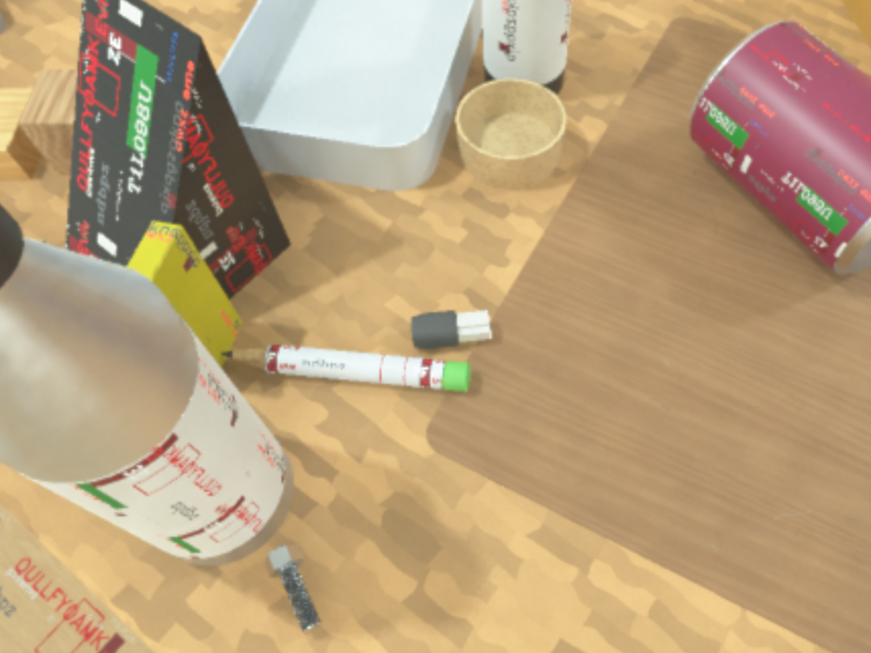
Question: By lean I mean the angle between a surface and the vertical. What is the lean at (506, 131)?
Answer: Roughly 90 degrees.

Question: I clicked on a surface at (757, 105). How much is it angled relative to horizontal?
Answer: Roughly 50 degrees.

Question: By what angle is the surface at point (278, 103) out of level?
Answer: Roughly 0 degrees.

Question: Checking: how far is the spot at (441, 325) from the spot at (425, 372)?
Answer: Roughly 2.4 centimetres.

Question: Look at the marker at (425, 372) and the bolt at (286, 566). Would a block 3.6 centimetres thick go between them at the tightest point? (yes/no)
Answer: Yes.

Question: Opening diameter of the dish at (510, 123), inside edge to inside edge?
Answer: Roughly 5.5 centimetres.

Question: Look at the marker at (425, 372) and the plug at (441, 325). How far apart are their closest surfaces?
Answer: Roughly 0.7 centimetres.

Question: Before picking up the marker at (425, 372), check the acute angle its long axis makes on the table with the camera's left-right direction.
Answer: Roughly 9 degrees.

